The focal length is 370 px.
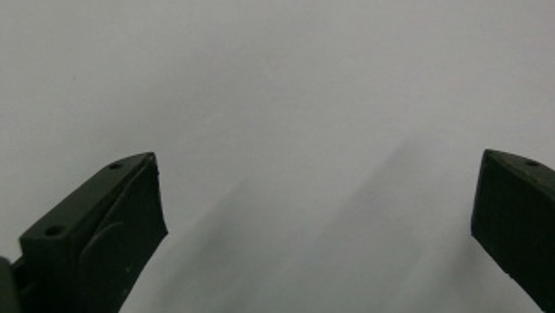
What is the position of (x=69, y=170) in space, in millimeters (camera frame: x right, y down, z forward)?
(-78, 5, 139)

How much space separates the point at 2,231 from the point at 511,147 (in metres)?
0.183

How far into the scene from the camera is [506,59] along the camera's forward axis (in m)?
0.146

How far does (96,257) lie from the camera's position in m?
0.065

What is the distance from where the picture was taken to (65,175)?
0.454ft

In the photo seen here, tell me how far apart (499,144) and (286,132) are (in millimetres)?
77

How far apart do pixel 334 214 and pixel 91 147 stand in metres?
0.094

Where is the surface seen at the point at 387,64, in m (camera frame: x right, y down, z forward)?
(0.044, -0.037, 0.148)

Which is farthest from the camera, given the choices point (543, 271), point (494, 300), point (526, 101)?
point (526, 101)

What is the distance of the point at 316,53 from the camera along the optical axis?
15.2 centimetres

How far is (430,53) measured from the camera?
0.488ft

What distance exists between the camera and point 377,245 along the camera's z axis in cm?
12.2

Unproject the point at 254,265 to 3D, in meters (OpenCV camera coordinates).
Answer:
(-0.008, 0.036, 0.122)

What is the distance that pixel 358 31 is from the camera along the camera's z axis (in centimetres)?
15.5

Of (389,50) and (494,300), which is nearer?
(494,300)

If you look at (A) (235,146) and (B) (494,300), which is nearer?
(B) (494,300)

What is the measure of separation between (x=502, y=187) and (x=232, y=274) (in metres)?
0.082

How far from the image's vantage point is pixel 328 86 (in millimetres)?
146

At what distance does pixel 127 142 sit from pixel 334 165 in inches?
3.09

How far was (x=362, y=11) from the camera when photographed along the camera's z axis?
15.9 cm

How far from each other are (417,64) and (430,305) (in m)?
0.090

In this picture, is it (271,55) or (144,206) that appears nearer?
(144,206)

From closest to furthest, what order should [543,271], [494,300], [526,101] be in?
[543,271] → [494,300] → [526,101]
